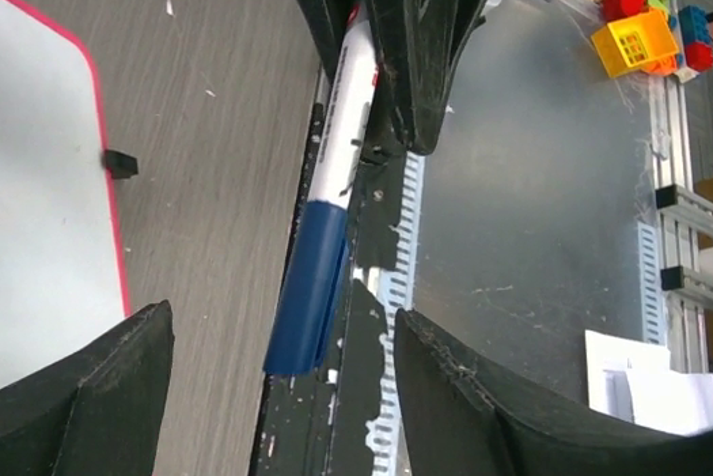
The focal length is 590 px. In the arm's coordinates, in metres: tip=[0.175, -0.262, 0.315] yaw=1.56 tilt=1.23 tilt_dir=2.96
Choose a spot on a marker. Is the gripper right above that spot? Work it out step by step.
Marker: at (313, 283)
Where the gripper would land: (280, 317)
Error right in the picture ≈ 0.001 m
Error up in the picture ≈ 0.005 m
Picture right, in the arm's axes = (cos(yaw), sin(yaw)) = (cos(1.56), sin(1.56)) = (0.011, 1.000)
Picture up, in the arm's axes = (-sin(yaw), cos(yaw)) = (-1.000, 0.011)
Move = error right × picture right + error up × picture up = 0.001 × (0.011, 1.000) + 0.005 × (-1.000, 0.011) = (-0.005, 0.001) m
Goal = tip + move = (0.175, -0.262) + (-0.005, 0.001) = (0.170, -0.261) m
Length of the move = √((-0.005)² + 0.001²) = 0.005 m
Lined up (within 0.02 m)? 0.005 < 0.02, so yes
